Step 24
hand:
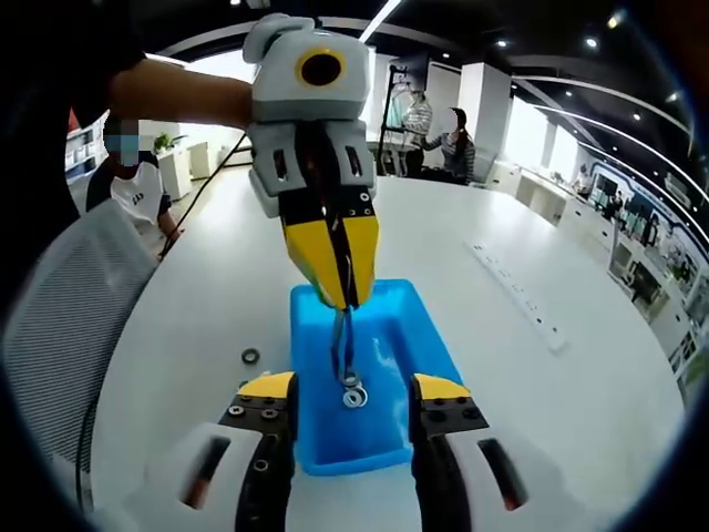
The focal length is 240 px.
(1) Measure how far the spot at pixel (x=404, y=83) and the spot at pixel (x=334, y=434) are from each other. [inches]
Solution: 83.5 inches
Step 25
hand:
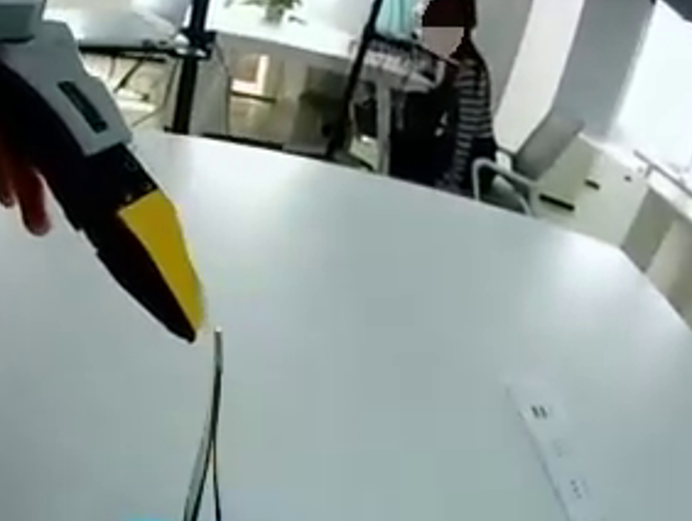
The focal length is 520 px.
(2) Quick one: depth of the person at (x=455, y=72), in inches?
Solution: 85.2 inches
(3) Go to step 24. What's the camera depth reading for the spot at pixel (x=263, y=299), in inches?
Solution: 10.7 inches
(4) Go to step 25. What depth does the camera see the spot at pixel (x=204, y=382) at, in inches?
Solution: 13.1 inches
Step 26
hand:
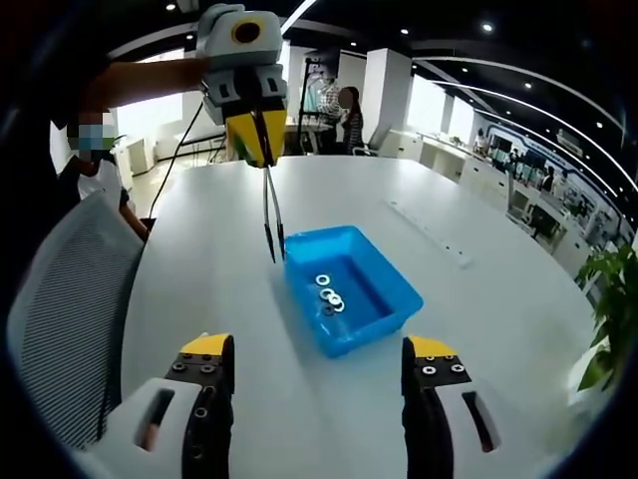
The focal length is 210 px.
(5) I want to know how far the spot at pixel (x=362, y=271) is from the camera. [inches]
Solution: 12.1 inches
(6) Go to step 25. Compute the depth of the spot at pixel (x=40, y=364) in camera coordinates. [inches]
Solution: 11.4 inches
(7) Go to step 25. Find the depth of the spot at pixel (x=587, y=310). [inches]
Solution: 26.6 inches
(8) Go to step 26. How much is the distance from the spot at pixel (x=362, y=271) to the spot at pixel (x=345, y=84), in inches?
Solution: 183.6 inches
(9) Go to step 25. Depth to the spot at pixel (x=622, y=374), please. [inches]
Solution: 22.1 inches
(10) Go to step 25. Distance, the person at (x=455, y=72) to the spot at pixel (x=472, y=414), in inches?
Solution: 80.1 inches
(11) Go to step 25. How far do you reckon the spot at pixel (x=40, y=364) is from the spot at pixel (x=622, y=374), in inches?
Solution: 23.9 inches
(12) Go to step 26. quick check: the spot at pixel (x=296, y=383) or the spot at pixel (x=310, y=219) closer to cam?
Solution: the spot at pixel (x=296, y=383)
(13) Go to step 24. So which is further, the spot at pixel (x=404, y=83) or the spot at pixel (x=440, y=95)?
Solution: the spot at pixel (x=440, y=95)
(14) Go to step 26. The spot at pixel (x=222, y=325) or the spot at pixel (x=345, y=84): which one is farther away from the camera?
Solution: the spot at pixel (x=345, y=84)
